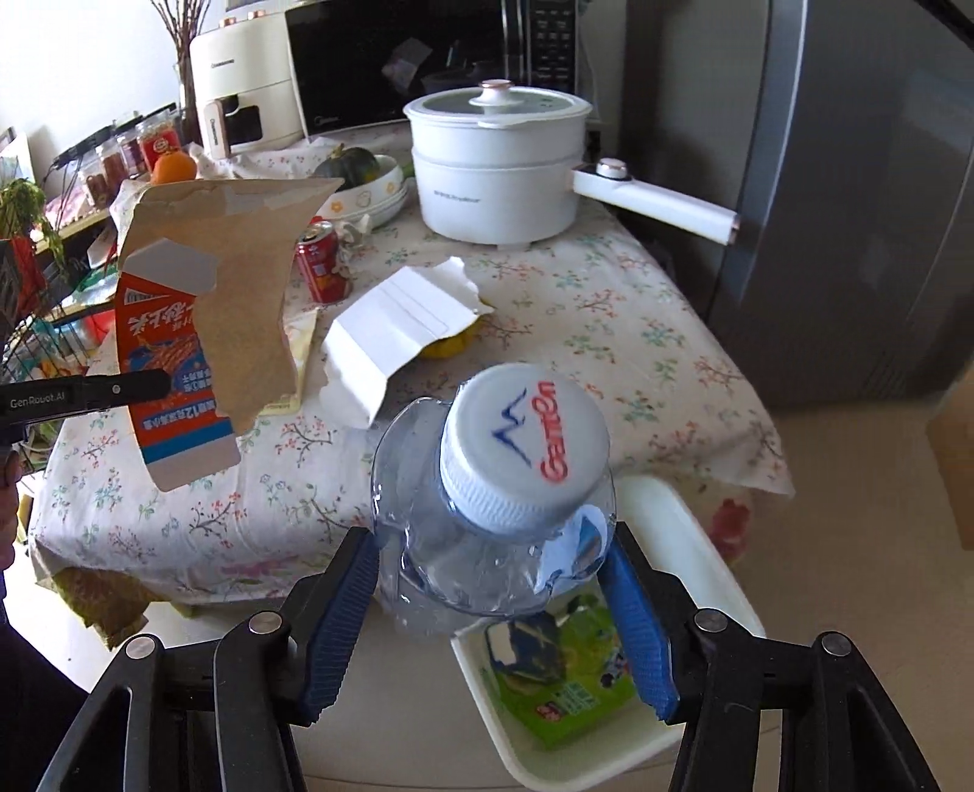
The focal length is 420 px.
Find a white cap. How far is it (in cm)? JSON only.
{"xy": [525, 438], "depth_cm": 9.1}
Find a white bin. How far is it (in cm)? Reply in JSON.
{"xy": [671, 537], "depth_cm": 35.1}
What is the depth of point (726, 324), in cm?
55.6
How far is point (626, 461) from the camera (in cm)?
32.4
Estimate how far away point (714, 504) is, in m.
0.37
